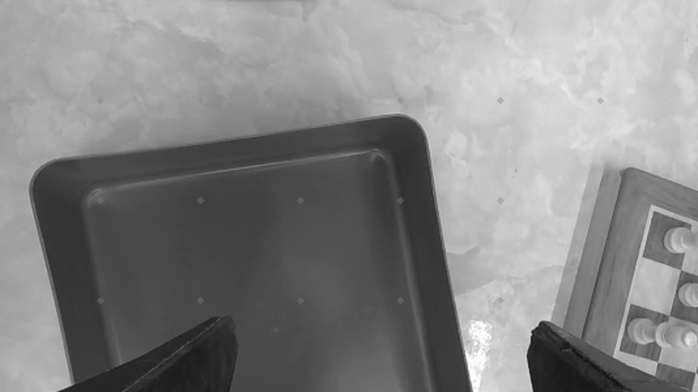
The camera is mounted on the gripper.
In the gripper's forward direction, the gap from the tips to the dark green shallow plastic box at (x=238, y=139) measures 120 mm.
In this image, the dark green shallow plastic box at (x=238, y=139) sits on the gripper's left.
